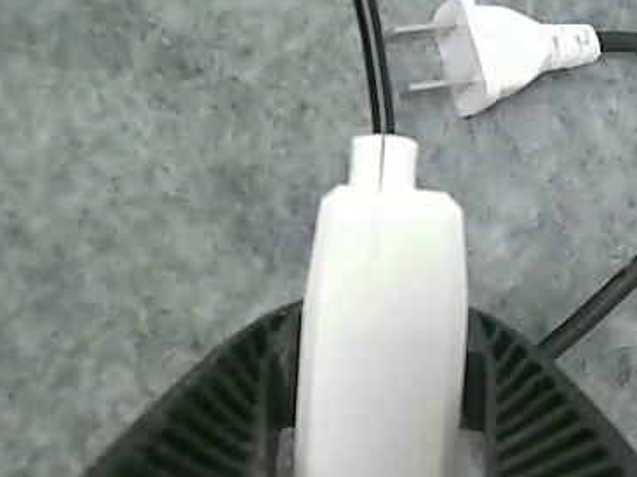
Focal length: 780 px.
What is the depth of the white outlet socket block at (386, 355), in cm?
11.3
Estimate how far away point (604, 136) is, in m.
0.191
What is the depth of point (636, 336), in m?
0.180
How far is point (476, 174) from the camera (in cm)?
17.0
